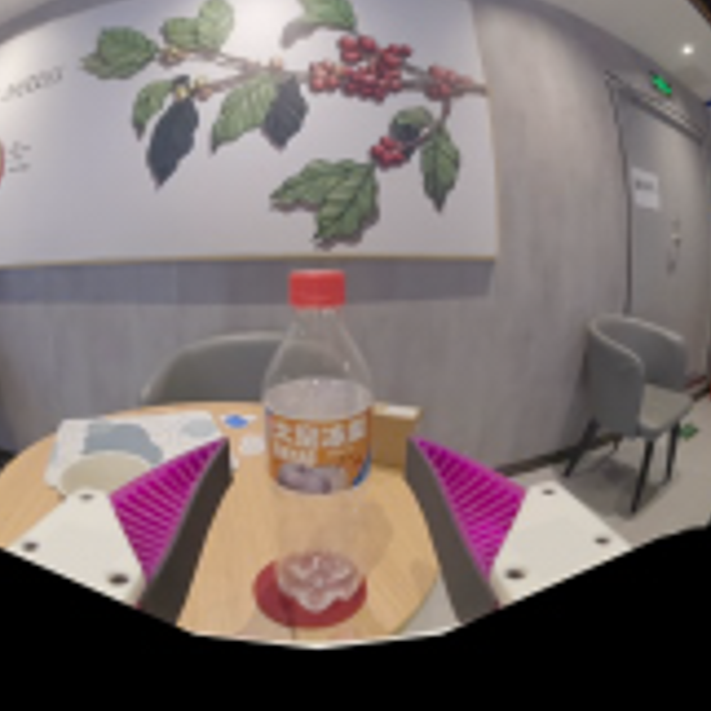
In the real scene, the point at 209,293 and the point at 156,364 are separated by 0.36 m, point to point.
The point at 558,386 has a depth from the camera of 1.68 m.
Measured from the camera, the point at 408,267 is 1.39 m away.
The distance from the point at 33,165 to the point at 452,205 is 1.72 m.
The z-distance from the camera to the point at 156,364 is 1.35 m.
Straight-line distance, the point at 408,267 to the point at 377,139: 0.48 m.
